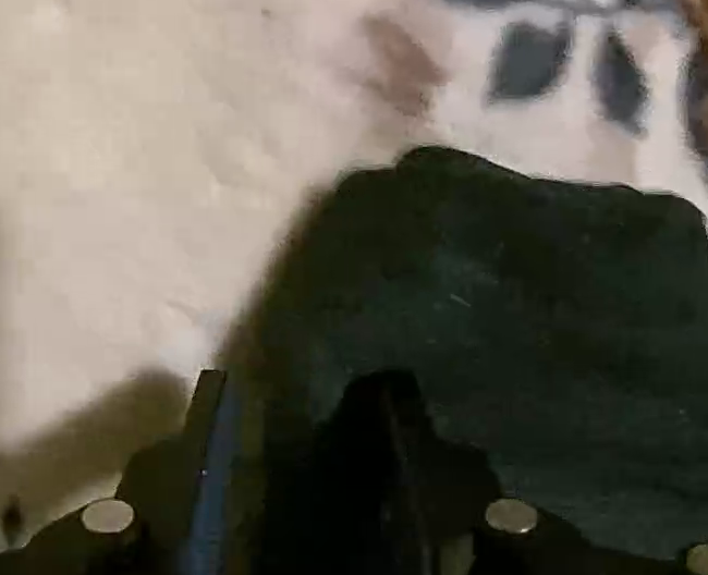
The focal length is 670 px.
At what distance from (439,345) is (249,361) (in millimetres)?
42

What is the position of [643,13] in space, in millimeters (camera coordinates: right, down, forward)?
(87, -78, 171)

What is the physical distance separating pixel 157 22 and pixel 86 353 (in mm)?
74

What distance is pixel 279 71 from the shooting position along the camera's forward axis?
14.2cm

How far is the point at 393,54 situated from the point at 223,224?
56 mm

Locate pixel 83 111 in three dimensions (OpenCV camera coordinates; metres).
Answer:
(-0.057, -0.037, 0.130)

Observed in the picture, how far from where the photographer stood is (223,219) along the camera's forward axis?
0.468ft

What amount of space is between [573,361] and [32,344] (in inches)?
4.75

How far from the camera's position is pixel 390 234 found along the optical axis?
0.472 feet

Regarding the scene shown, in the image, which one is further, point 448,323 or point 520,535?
point 448,323

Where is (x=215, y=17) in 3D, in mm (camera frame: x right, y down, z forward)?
(-30, -59, 136)

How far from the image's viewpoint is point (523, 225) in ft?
0.488

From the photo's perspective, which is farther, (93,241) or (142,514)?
(93,241)

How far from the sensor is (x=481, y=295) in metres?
0.143

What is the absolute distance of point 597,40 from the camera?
0.543 feet

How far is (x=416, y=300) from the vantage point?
139 mm

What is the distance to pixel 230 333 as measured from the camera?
14.6cm

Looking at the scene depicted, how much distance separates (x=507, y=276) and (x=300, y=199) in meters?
0.049

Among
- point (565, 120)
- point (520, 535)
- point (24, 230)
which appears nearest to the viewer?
point (520, 535)

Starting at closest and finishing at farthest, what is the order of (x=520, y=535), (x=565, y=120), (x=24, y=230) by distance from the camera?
(x=520, y=535) → (x=24, y=230) → (x=565, y=120)

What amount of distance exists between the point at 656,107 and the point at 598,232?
50 millimetres

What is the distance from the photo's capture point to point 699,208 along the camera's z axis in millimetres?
178

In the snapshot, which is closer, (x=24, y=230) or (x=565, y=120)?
(x=24, y=230)
